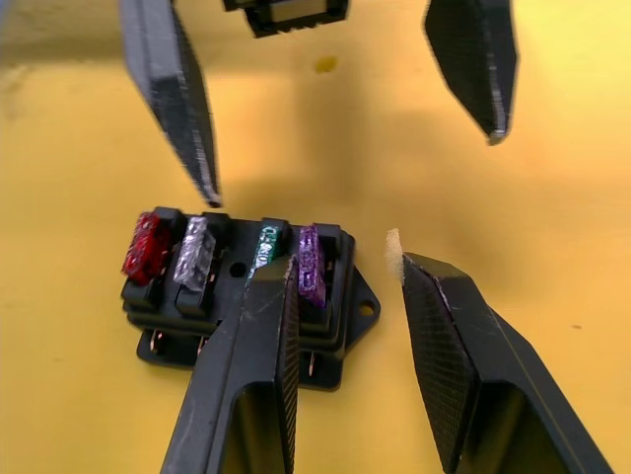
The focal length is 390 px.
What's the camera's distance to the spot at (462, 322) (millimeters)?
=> 67mm
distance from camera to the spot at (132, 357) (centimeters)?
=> 13.3cm
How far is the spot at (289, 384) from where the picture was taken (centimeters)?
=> 6.7cm
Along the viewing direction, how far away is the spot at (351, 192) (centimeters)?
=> 14.6cm
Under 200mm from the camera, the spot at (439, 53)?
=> yes
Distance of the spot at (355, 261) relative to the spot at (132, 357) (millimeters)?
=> 84mm
